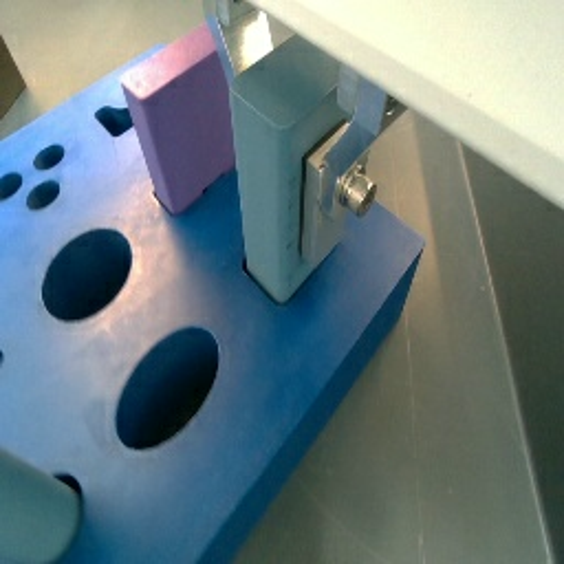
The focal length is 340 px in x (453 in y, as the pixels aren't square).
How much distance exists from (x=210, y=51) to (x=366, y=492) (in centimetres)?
16.9

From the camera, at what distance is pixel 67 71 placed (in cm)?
35.3

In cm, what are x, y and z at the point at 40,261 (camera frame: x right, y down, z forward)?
(-12.6, -0.8, 18.3)

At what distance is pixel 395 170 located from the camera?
26.1cm

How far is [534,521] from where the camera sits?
15.4cm

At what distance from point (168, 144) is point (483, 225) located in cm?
20.3

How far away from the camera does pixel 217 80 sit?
16.0 cm

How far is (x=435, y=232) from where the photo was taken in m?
0.23

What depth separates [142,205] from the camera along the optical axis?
0.660 feet

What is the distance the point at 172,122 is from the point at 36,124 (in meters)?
0.15

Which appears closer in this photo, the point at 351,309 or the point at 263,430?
the point at 263,430

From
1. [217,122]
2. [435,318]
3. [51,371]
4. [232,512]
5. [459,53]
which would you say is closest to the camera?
[459,53]

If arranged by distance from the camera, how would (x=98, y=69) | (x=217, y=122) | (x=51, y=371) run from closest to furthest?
(x=51, y=371) < (x=217, y=122) < (x=98, y=69)

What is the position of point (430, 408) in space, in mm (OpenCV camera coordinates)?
(81, 50, 179)

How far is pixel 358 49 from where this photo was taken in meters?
0.07

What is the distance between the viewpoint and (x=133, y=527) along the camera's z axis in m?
0.12

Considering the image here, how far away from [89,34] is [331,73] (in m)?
0.39

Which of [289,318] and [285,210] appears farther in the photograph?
[289,318]

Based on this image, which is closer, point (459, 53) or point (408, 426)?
point (459, 53)

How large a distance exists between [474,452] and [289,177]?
138 mm

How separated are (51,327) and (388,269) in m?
0.17

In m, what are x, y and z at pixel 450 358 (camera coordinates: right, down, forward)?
(0.098, 0.032, 0.191)

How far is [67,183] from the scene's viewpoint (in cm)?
21.1
